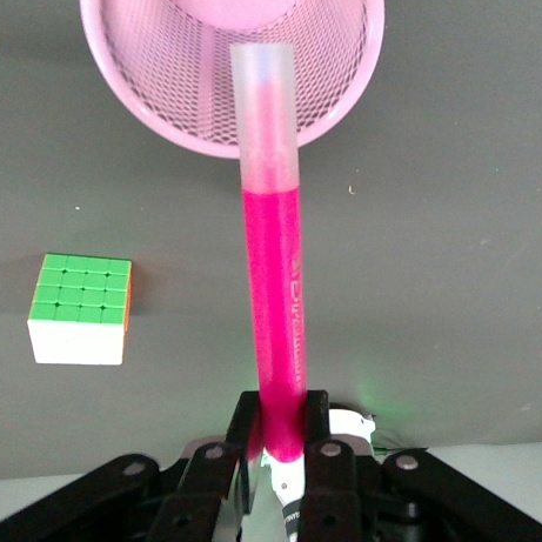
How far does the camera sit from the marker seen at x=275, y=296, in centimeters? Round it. Its depth is about 13 cm.
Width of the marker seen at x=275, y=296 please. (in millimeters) Probably around 15 mm.
